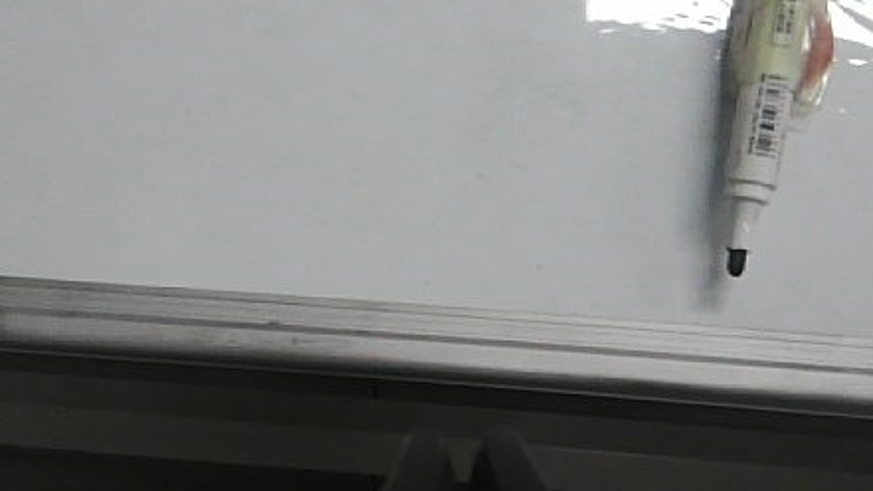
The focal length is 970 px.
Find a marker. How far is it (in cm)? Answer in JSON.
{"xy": [773, 46], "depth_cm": 27.8}
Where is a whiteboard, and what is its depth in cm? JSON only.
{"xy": [268, 40], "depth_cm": 30.5}
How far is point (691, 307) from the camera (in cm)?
28.7
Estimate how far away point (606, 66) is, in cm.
30.4
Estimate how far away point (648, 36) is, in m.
0.305
